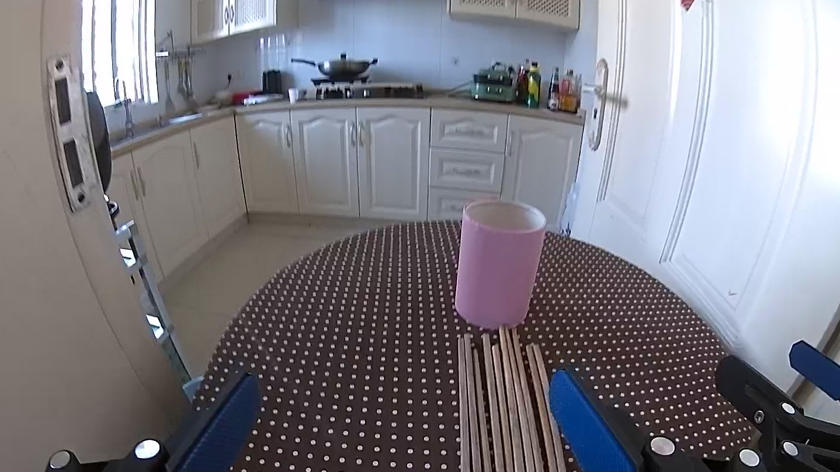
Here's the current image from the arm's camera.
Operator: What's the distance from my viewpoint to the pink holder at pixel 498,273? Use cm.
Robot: About 31.3 cm.
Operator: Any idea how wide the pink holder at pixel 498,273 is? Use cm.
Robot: Around 7.5 cm, I'd say.
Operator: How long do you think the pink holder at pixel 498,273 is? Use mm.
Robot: around 130 mm
